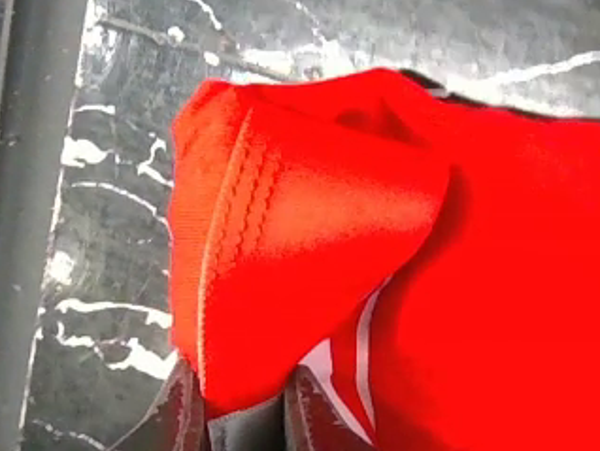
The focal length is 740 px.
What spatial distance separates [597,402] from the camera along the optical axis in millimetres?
126

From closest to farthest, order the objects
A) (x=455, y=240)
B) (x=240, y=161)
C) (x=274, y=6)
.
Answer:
(x=240, y=161)
(x=455, y=240)
(x=274, y=6)

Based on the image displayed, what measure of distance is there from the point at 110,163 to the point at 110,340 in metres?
0.047

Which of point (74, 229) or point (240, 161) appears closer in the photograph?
point (240, 161)

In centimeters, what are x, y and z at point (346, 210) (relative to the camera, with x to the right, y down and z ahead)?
(0.7, -0.2, 11.8)

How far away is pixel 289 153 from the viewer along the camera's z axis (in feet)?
0.383

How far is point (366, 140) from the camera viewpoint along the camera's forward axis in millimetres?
122

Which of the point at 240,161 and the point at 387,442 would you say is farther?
the point at 387,442

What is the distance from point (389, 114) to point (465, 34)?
2.3 centimetres

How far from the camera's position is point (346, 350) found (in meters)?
0.145

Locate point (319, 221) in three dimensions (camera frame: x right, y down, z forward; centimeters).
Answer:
(0.3, 0.0, 11.8)

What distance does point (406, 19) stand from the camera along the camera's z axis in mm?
150

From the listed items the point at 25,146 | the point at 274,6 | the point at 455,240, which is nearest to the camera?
the point at 455,240

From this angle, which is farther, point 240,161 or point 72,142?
point 72,142

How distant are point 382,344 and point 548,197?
40mm

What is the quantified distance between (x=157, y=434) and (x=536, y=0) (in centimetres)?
10.2

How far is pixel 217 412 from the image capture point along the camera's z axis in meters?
0.116

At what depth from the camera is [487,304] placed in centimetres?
13.4

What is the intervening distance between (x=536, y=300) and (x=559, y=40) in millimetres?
48

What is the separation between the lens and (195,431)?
10.2 cm

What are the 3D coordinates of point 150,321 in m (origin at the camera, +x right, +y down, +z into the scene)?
(-0.038, 0.025, 0.186)

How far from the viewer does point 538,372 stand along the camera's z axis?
5.14 inches
